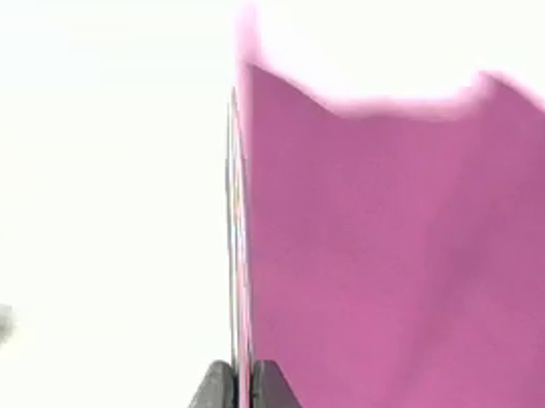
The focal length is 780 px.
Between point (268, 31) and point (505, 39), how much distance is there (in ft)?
0.228

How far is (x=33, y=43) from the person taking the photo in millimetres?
261

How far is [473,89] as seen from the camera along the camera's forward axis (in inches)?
9.22

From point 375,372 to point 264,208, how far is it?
0.067m

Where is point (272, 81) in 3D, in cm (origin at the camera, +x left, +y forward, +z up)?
(0.0, 24.6, 3.8)

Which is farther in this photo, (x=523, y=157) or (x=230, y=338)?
(x=230, y=338)

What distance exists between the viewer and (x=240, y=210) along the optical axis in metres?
0.256

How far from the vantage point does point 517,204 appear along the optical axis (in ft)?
0.783

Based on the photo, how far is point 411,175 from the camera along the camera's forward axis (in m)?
0.244

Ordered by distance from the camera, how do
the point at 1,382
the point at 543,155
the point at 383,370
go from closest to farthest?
the point at 543,155, the point at 383,370, the point at 1,382

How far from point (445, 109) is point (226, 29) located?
0.071 meters

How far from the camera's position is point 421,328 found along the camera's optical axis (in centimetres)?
25.4

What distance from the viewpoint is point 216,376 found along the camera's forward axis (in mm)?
133

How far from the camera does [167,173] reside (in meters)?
0.262

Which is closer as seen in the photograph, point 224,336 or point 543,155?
point 543,155

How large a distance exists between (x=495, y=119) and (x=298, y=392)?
0.367ft

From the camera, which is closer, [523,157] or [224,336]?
[523,157]

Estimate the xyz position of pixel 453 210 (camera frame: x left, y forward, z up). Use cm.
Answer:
(-5.6, 24.3, -0.2)

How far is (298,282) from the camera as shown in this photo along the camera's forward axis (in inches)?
10.20

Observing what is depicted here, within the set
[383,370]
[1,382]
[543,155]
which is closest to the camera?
[543,155]

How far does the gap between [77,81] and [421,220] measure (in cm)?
12.1

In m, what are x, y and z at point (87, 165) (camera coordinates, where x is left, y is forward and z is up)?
(0.063, 0.267, 0.013)

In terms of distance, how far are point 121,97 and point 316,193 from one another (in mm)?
72
